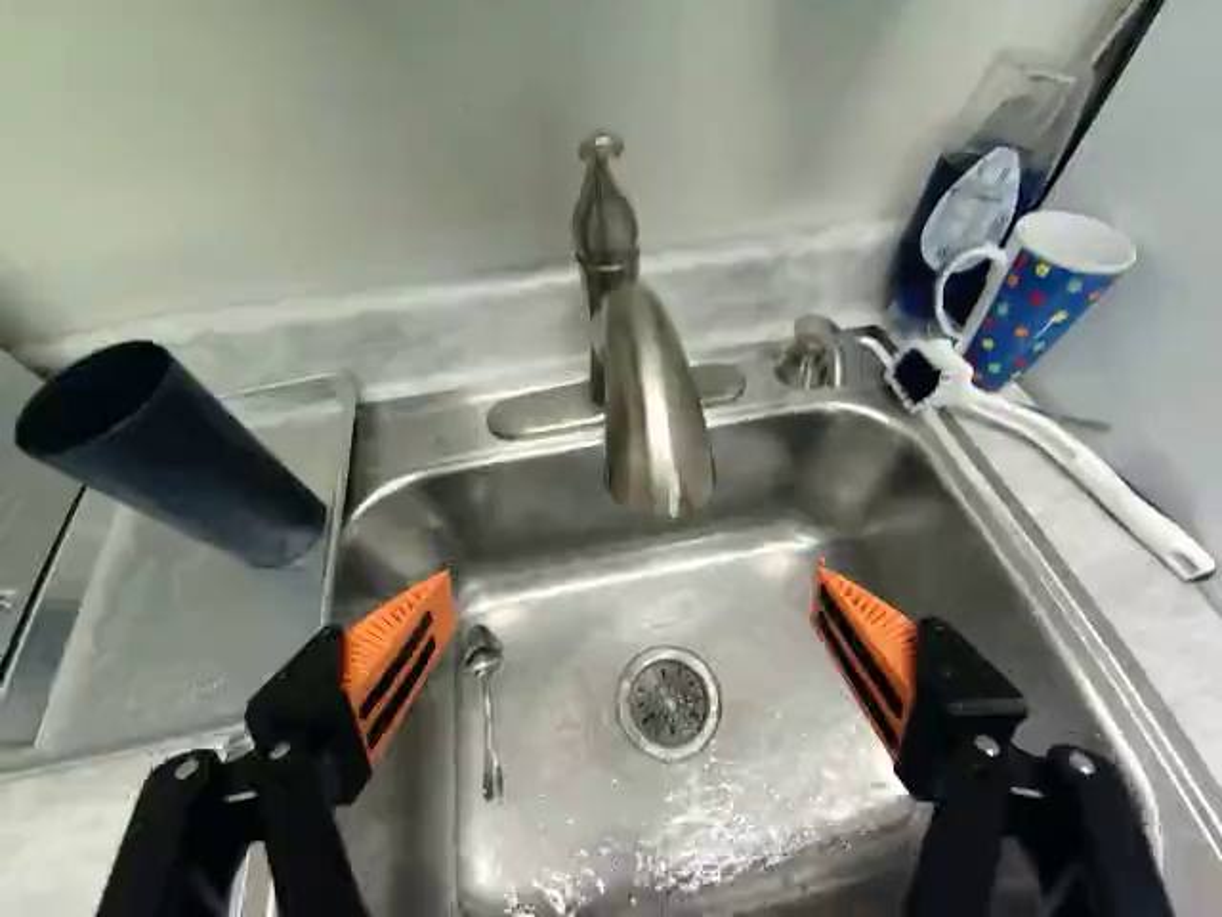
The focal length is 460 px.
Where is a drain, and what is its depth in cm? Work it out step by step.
Pixel: (669, 686)
Edge pixels: (617, 703), (718, 703)
Size in the image = 718 - 617 = 101 px
True size: about 10.4 cm
Distance from the camera = focal length * true size / size in the image = 460 * 10.4 / 101 = 47.4 cm
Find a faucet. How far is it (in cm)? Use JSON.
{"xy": [659, 457], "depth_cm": 19.4}
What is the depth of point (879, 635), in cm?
13.6
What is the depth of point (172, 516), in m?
0.29
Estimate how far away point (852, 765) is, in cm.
43.4
